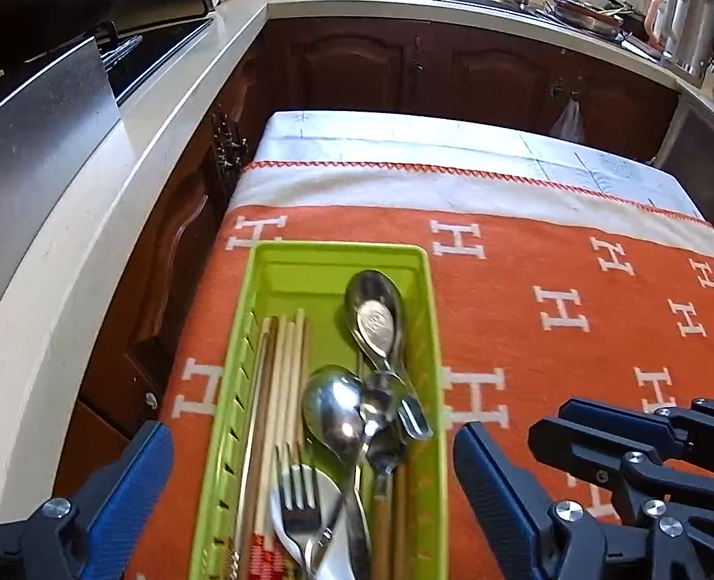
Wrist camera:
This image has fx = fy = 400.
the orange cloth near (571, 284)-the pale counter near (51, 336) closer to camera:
pale counter
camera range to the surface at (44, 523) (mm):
54
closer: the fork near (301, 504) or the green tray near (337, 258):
fork
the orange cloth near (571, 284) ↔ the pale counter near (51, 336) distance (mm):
380
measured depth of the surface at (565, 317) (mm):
297
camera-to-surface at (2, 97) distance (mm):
153
